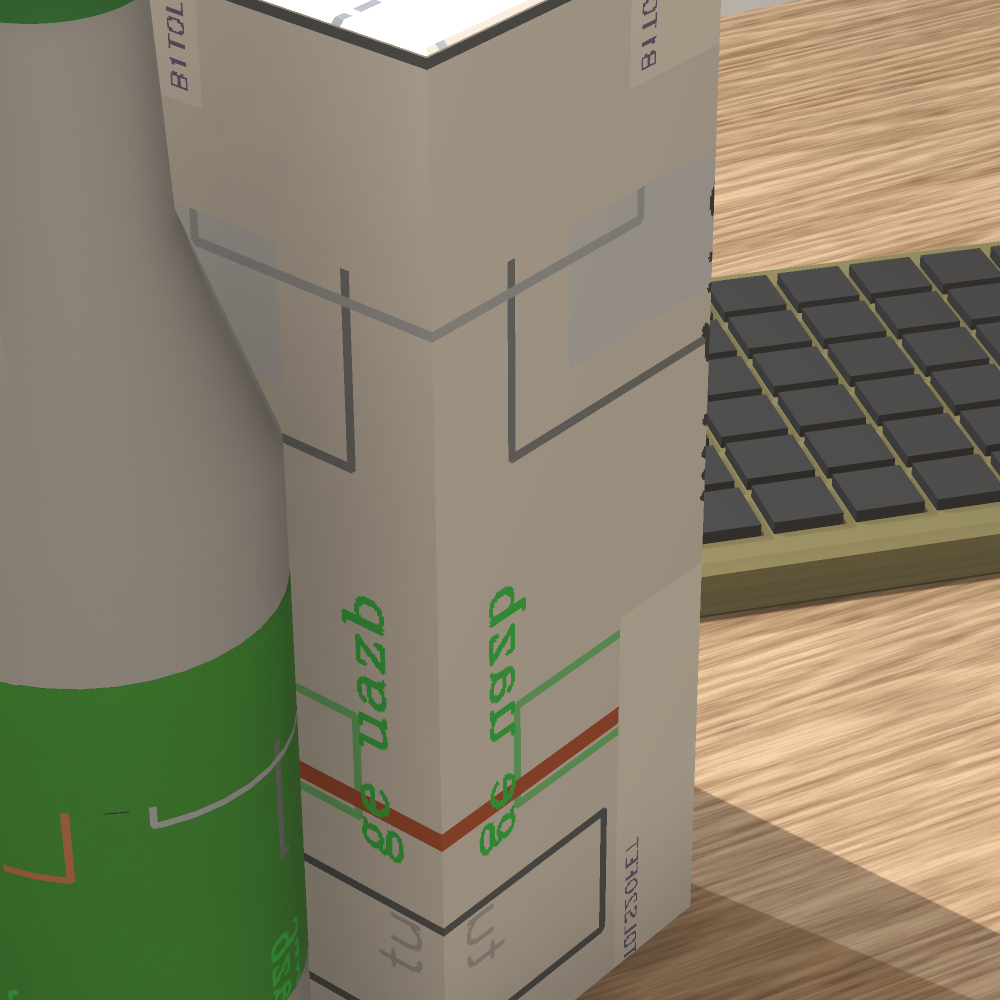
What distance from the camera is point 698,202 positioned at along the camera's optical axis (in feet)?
1.68

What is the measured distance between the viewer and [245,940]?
0.50 meters

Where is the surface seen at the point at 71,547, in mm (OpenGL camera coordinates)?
(-61, -7, -447)

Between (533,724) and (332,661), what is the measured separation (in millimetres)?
37

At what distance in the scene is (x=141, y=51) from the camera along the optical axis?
0.43m

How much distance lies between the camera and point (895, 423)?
71.7 cm

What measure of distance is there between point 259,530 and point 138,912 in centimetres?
6.5

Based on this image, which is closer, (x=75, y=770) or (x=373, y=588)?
(x=75, y=770)

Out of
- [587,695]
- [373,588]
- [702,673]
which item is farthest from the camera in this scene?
[702,673]

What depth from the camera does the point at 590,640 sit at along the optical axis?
0.53 metres

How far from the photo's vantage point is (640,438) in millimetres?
523

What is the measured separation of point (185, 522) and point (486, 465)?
59mm

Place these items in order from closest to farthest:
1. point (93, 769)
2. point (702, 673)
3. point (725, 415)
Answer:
point (93, 769)
point (702, 673)
point (725, 415)

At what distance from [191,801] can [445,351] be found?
7.9cm

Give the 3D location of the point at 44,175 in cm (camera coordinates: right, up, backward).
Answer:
(-6.3, 4.5, -43.1)

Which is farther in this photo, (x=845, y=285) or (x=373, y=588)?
(x=845, y=285)

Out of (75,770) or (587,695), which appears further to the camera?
(587,695)

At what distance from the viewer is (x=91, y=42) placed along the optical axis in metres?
0.42

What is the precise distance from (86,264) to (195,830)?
0.307ft

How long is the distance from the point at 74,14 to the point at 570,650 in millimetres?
158

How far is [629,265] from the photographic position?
50.3 centimetres

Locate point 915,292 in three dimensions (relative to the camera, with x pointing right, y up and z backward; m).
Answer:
(0.103, 0.052, -0.774)

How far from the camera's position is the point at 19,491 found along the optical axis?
446 mm
